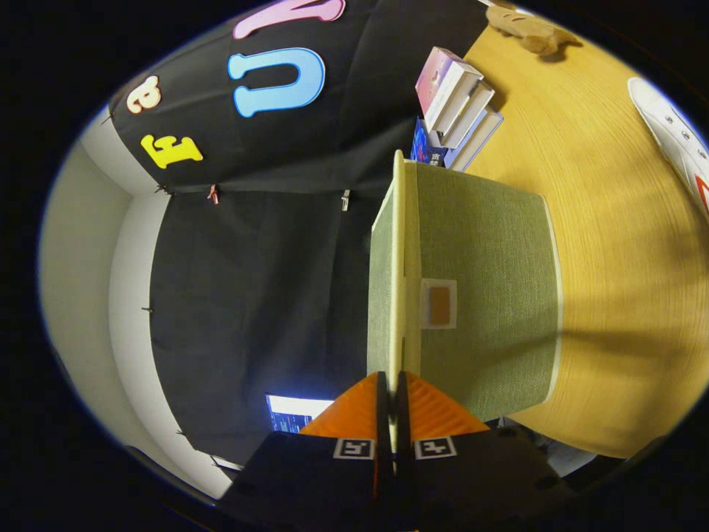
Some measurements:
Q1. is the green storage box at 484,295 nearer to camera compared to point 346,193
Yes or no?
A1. Yes

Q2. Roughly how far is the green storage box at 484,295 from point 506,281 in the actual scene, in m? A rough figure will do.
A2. Approx. 0.03 m

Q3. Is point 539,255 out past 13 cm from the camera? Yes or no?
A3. Yes

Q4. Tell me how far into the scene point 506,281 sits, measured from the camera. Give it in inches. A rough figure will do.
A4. Approx. 7 in

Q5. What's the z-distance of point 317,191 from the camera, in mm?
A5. Approx. 1084 mm

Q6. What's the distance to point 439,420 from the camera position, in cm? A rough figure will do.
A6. Approx. 8 cm

